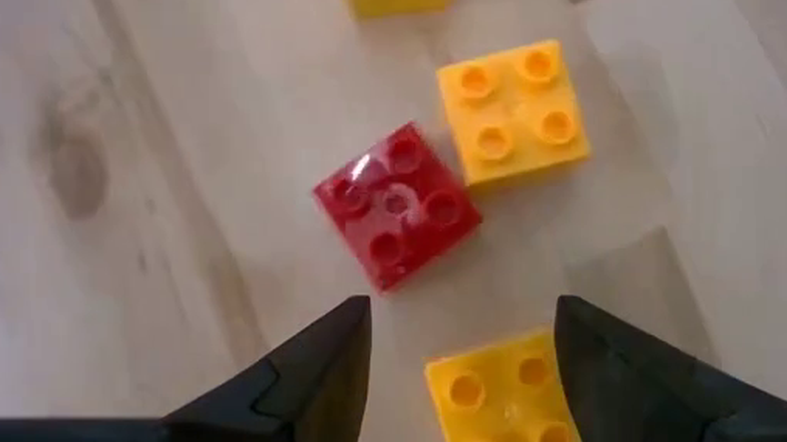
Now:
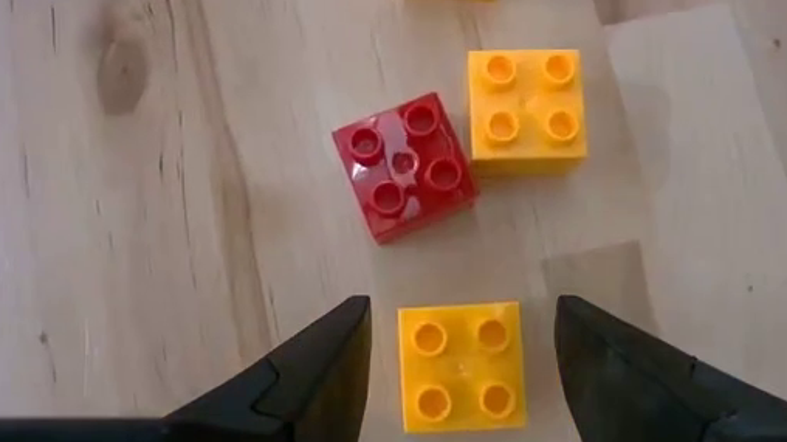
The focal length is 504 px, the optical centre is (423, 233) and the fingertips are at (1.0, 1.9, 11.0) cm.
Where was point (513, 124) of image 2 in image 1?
[504, 138]
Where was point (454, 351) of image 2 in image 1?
[496, 399]
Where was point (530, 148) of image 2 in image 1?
[528, 158]
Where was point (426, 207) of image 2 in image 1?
[431, 247]
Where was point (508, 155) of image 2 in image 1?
[506, 172]
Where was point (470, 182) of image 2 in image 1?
[471, 210]
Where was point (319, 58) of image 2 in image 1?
[282, 111]
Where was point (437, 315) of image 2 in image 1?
[470, 363]
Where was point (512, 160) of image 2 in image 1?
[511, 176]
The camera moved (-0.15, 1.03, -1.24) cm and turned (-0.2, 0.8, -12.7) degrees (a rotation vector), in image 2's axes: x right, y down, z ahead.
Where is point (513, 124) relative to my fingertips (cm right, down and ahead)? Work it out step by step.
In image 1: (504, 138)
Lens distortion: small
With the camera's turn undone = (504, 138) rotated by (0.2, -0.8, 12.7) degrees = (516, 156)
Shift in y = 156 − 124 = 32 px
Pixels from centre = 156 − 233 = -77 px
Depth = (focal length × move down − pixels from centre × move ahead) / shift = (504 × 1.03 − (-77) × (-1.24)) / 32 = (519.12 − 95.48) / 32 = 423.64 / 32 = 13.2 cm
Right of the camera = (x − centre x) × depth / focal length = (513 − 423) × 13.2 / 504 = 2.4 cm
Down from the camera = (y − centre y) × depth / focal length = (124 − 233) × 13.2 / 504 = -2.9 cm
Offset = (right, down, depth) − fingertips = (2.4, -2.9, 13.2) − (1.0, 1.9, 11.0) = (1.4, -4.8, 2.2) cm
Between the fingers? no
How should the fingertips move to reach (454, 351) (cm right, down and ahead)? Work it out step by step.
In image 1: (496, 399)
Lens distortion: small
With the camera's turn undone = (496, 399) rotated by (0.2, -0.8, 12.7) degrees = (451, 408)
Shift in y = 408 − 351 = 57 px
Pixels from centre = 408 − 233 = 175 px
Depth = (focal length × move down − pixels from centre × move ahead) / shift = (504 × 1.03 − 175 × (-1.24)) / 57 = (519.12 − (-217)) / 57 = 736.12 / 57 = 12.9 cm
Right of the camera = (x − centre x) × depth / focal length = (454 − 423) × 12.9 / 504 = 0.8 cm
Down from the camera = (y − centre y) × depth / focal length = (351 − 233) × 12.9 / 504 = 3.0 cm
Offset = (right, down, depth) − fingertips = (0.8, 3.0, 12.9) − (1.0, 1.9, 11.0) = (-0.2, 1.1, 1.9) cm
Between the fingers? maybe
